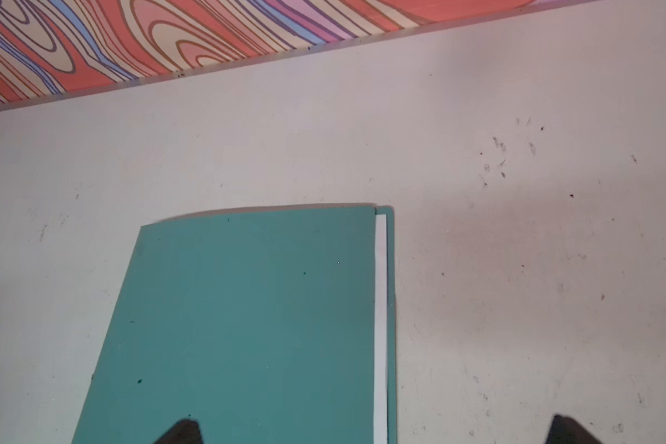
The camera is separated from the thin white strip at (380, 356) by 0.269 metres.
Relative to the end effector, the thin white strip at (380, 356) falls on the right.
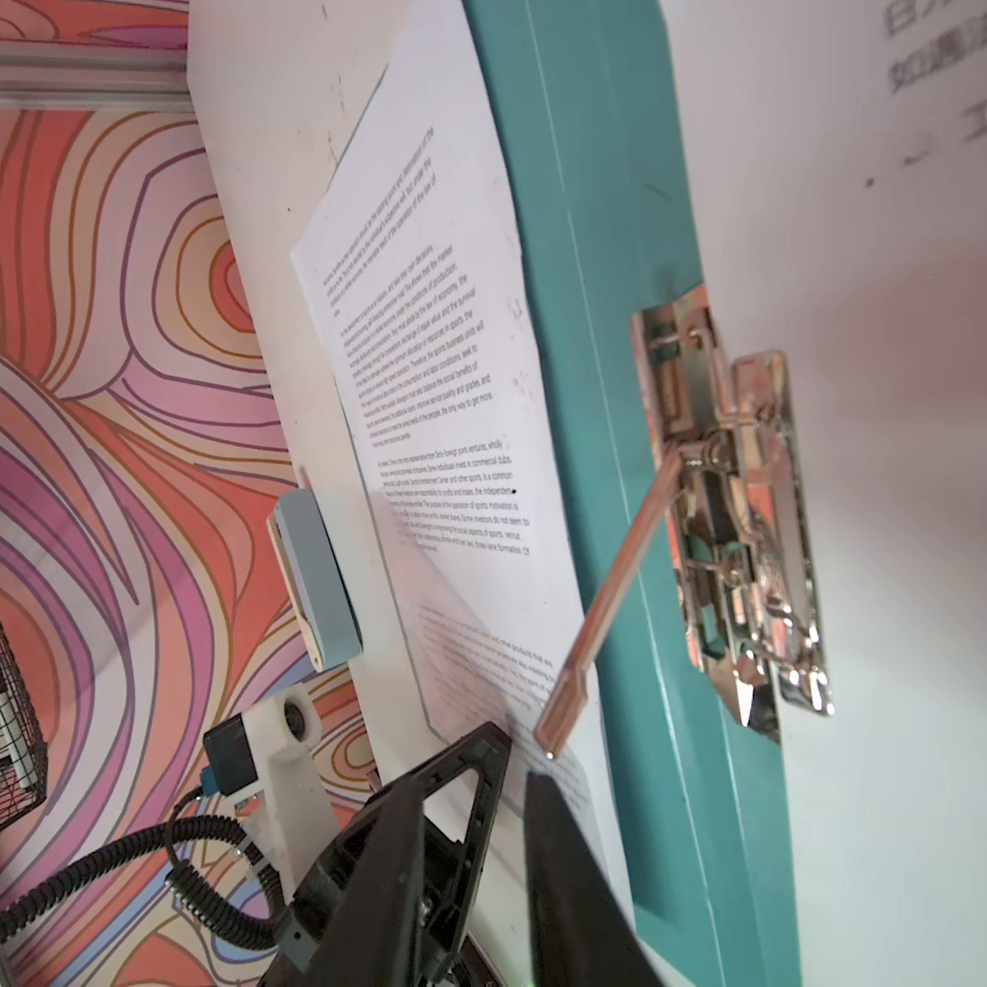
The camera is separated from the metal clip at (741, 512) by 0.117 metres.
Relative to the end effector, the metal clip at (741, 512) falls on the right.
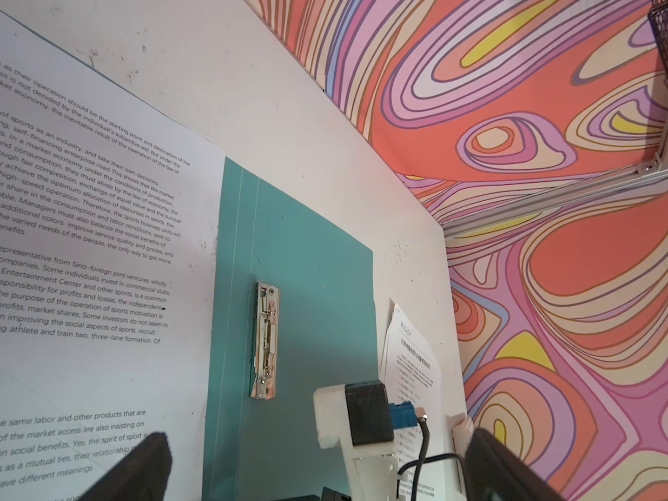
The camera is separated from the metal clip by 0.287 metres.
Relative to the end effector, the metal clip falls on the left.
